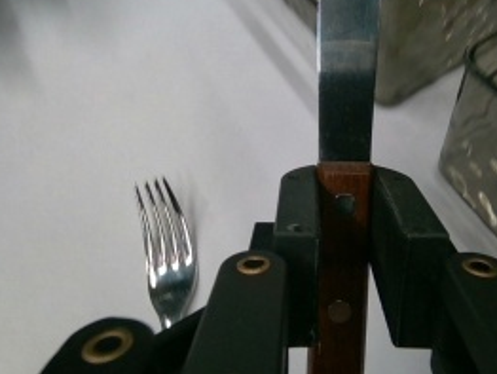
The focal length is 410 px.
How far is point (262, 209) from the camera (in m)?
0.20
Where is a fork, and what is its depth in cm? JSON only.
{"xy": [171, 262], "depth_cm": 19.7}
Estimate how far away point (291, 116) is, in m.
0.23
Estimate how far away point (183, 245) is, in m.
0.20
